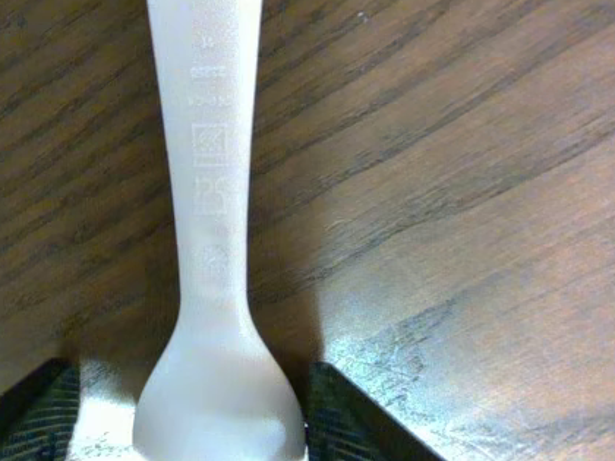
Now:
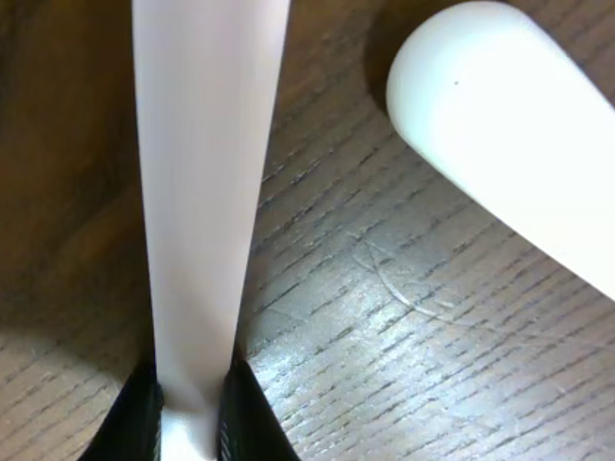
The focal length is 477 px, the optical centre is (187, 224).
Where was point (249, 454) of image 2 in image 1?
on the gripper
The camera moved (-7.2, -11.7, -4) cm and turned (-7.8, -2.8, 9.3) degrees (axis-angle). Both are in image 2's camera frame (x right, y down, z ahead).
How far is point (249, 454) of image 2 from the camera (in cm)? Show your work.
Same point in image 1: it moves with the camera, so can't triangulate
Depth by eye ~ 6.2 cm
